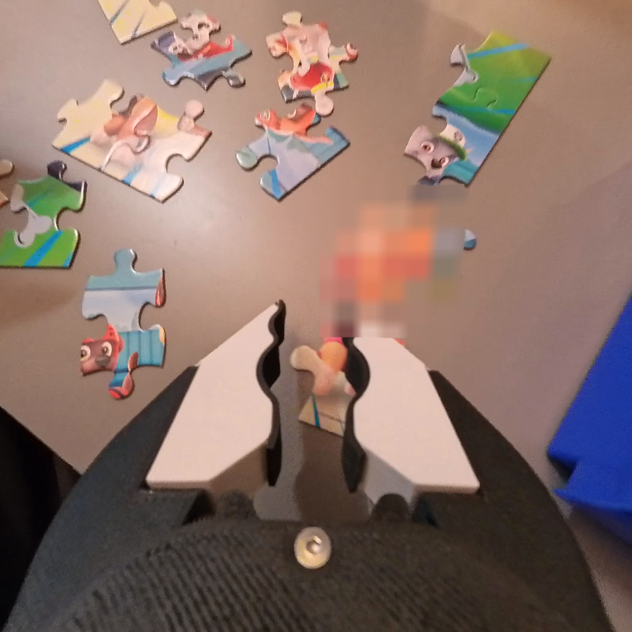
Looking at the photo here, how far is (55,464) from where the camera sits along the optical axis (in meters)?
0.211

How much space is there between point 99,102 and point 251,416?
0.832 feet

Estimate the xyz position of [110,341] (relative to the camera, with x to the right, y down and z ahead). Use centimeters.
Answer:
(-11.5, 1.5, 17.2)

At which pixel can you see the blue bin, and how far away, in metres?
(624, 403), 0.124 metres

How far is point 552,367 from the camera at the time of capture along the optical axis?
0.536ft

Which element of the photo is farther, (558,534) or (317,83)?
(317,83)

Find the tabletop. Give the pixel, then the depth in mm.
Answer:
(225, 235), 189 mm

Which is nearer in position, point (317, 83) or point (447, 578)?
point (447, 578)

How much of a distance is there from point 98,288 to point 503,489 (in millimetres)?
209

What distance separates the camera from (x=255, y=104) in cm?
21.5

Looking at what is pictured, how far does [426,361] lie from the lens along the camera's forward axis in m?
0.166

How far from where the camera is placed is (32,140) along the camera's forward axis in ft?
0.688

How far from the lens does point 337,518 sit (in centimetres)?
14.6

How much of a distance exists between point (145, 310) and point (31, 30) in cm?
23.6

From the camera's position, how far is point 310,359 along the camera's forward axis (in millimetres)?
167

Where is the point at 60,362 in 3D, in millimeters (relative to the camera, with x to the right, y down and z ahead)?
(-141, 27, 169)

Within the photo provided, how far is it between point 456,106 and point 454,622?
0.254 metres

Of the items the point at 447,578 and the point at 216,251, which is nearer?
the point at 447,578

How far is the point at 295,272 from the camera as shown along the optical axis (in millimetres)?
181
